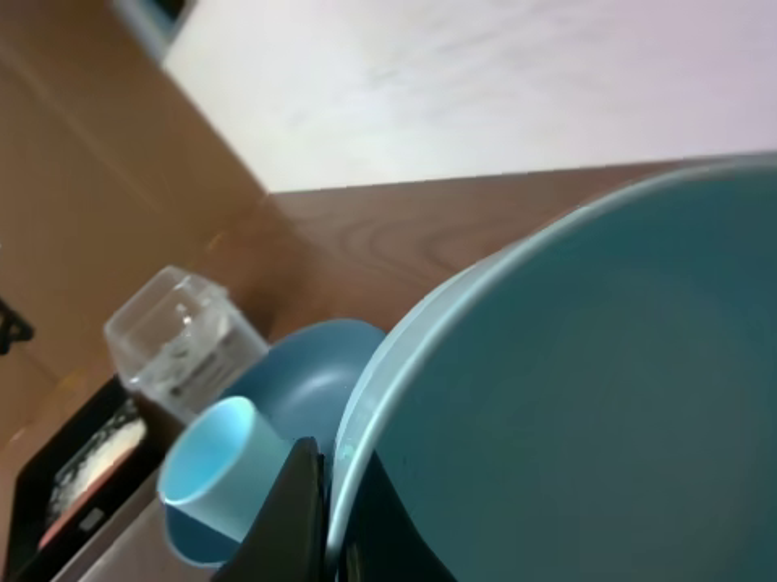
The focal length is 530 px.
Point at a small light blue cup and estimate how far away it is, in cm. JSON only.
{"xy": [229, 495], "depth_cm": 29.1}
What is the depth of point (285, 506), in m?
0.071
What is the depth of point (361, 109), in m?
0.653
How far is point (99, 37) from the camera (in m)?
1.037
